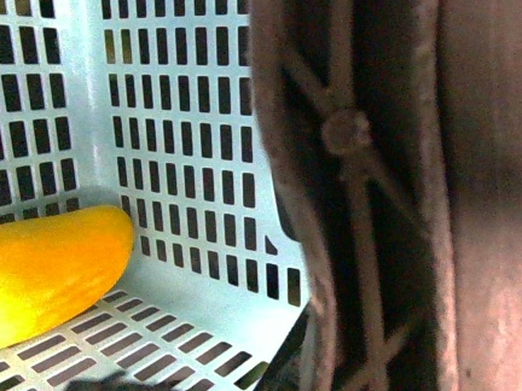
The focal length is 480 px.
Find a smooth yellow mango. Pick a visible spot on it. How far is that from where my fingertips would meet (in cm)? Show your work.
Where the fingertips would meet: at (376, 294), depth ≈ 10.2 cm
Smooth yellow mango: at (29, 274), depth ≈ 25.3 cm
Forward = object depth - fingertip depth = 25.3 - 10.2 = 15.1 cm
Right of the fingertips ≈ -17.0 cm
Down from the fingertips ≈ 2.2 cm
Straight-line distance = sqrt(forward^2 + right^2 + down^2) = sqrt(15.1^2 + (-17.0)^2 + 2.2^2) = 22.8 cm
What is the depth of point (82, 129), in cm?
30.8
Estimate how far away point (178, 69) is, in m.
0.28
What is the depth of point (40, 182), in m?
0.30
